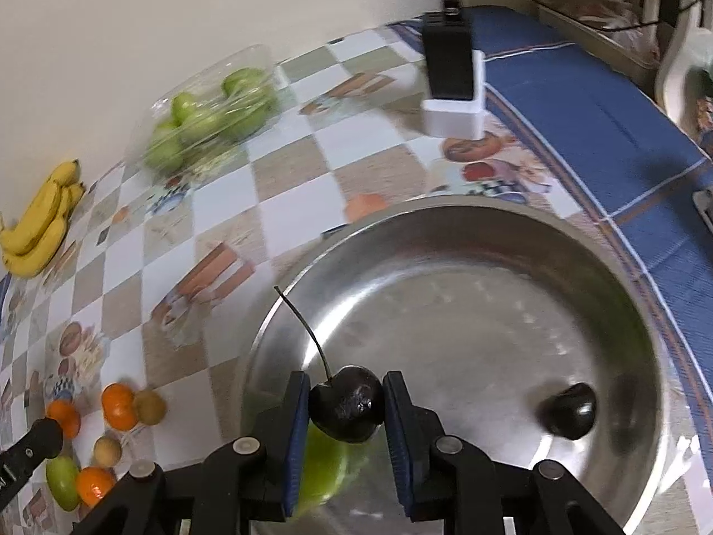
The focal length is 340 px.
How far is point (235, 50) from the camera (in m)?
0.358
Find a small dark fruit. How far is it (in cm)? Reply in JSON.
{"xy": [348, 402], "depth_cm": 11.0}
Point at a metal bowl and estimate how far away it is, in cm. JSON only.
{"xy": [493, 304], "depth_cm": 18.7}
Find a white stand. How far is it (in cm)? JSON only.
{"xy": [447, 118], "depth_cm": 23.3}
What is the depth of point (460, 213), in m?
0.186
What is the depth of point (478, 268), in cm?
19.5
